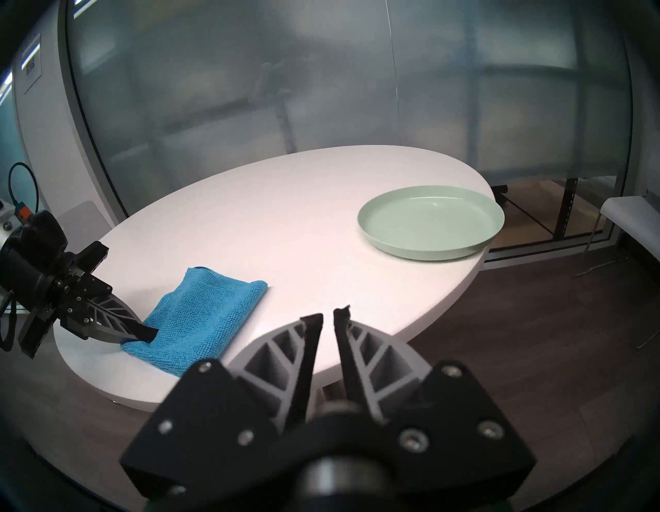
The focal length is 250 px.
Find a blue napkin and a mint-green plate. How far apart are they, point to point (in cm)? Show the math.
Blue napkin: at (198, 319), depth ≈ 25.3 cm
Mint-green plate: at (429, 223), depth ≈ 33.4 cm
Difference in the image plane ≈ 29.6 cm
Depth difference = 33.4 - 25.3 = 8.1 cm
Straight-line distance = sqrt(difference in the image plane^2 + depth difference^2) = sqrt(29.6^2 + 8.1^2) = 30.7 cm
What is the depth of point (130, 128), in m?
0.952
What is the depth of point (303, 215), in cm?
43.4
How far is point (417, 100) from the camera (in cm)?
89.5
